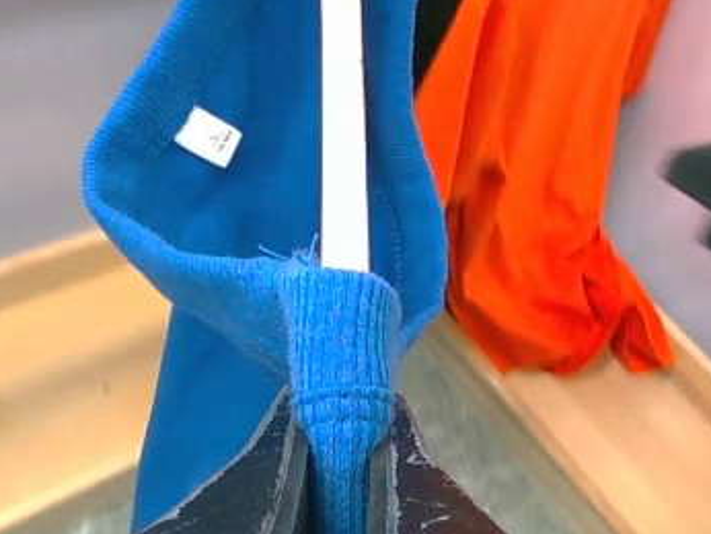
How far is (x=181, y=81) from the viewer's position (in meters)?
0.209

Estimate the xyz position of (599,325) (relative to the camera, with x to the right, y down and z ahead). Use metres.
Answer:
(0.255, 0.061, 0.828)

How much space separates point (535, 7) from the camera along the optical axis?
1.841 ft

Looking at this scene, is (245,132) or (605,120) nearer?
(245,132)

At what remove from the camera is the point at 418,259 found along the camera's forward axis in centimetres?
18.8

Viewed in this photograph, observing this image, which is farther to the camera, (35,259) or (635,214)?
(635,214)

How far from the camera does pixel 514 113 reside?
0.629 m

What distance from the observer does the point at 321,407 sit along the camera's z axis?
113 mm

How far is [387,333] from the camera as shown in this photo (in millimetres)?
122

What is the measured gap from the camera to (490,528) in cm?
8.3

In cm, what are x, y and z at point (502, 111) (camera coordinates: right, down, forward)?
(10.9, -11.4, 59.5)

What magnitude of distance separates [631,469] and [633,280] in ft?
0.672

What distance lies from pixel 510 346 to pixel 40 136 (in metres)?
0.472

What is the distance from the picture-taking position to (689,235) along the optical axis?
35.42 inches

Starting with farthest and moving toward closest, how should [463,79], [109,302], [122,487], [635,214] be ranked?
[635,214]
[109,302]
[122,487]
[463,79]

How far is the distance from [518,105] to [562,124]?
13.2 centimetres

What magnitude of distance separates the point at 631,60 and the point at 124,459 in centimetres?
62.7
